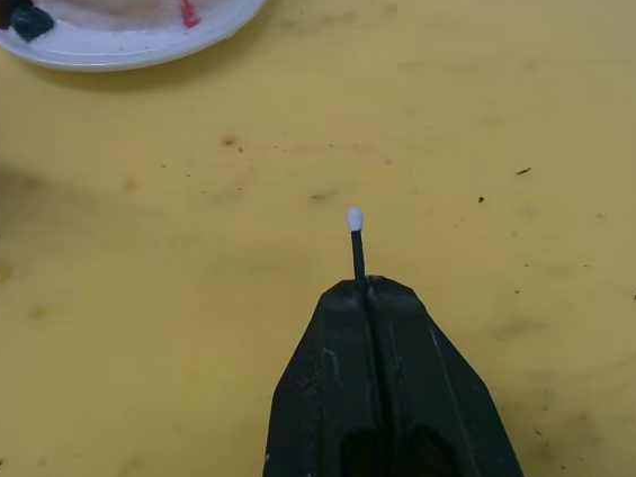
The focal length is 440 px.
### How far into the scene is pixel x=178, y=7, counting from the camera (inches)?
The depth is 6.8 inches.

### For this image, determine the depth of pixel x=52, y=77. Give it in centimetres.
That's 17.9 centimetres.

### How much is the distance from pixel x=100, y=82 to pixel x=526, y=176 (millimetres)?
I get 166 millimetres.

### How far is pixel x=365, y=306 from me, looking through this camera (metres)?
The camera is 0.082 metres from pixel x=365, y=306.

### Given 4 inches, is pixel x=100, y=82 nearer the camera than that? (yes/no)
No.

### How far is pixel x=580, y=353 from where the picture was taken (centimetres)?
About 11.2 centimetres.

